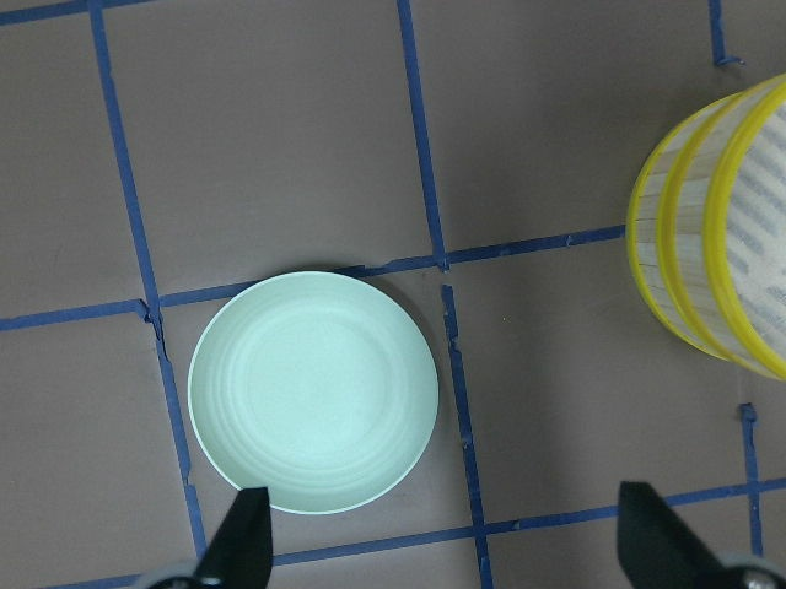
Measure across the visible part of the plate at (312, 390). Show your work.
Physical span ≈ 20.5 cm
Opposite edges: (203, 333), (424, 450)
Span in the image = √((424 − 203)² + (450 − 333)²) = 250 px
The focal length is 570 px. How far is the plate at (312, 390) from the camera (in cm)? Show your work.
Depth = focal length × physical span / span in the image = 570 × 20.5 / 250 = 46.7 cm
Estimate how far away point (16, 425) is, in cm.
49.1
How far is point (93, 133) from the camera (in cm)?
46.6
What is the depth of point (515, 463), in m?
0.500
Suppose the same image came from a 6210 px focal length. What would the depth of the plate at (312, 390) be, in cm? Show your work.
Depth = focal length × physical span / span in the image = 6210 × 20.5 / 250 = 509.2 cm
